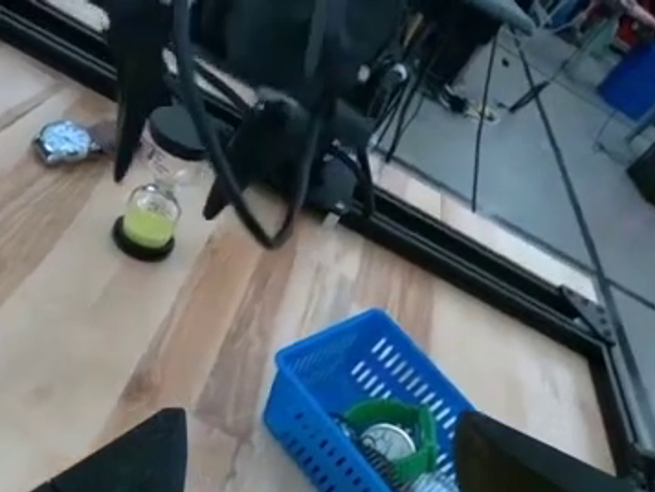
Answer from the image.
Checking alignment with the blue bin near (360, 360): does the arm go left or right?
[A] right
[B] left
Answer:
A
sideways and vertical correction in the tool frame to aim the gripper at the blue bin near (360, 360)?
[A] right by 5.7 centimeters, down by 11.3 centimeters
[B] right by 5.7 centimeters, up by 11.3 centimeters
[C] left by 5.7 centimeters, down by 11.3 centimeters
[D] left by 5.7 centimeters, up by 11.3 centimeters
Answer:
A
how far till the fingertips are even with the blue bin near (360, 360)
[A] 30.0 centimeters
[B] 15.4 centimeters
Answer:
A
